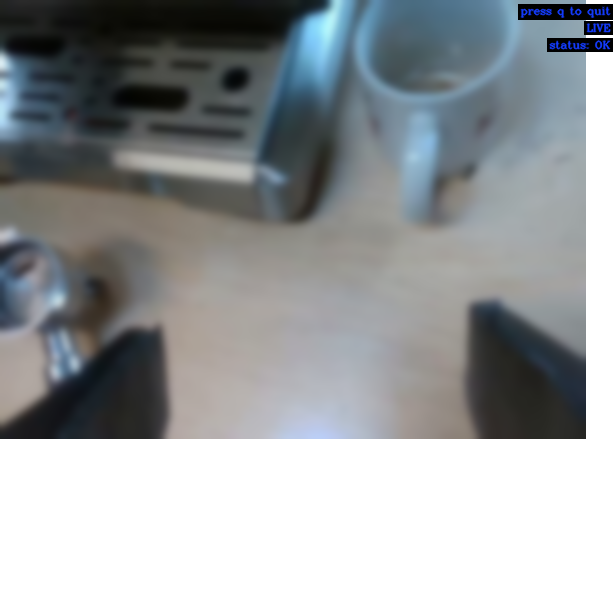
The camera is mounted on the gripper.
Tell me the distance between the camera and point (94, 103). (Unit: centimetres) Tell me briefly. Depth: 37.7 cm.
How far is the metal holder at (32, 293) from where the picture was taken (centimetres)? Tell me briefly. 34.9 cm from the camera.
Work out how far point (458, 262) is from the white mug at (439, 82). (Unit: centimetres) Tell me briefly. About 12.3 cm, straight-line.
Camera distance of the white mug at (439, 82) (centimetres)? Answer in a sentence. The white mug at (439, 82) sits about 37.6 cm away.
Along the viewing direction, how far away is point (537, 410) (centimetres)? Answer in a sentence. Point (537, 410) sits about 8.5 cm away.
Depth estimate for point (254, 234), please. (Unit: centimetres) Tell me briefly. 38.1 cm.
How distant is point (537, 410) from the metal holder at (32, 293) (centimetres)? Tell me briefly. Somewhere around 33.3 cm.
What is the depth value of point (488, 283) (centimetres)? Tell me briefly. Roughly 33.7 cm from the viewpoint.
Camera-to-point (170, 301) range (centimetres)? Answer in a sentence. The depth is 37.6 cm.
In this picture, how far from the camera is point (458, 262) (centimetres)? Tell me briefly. 34.5 cm from the camera.
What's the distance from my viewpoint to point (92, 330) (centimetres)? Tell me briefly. Approximately 38.1 cm.
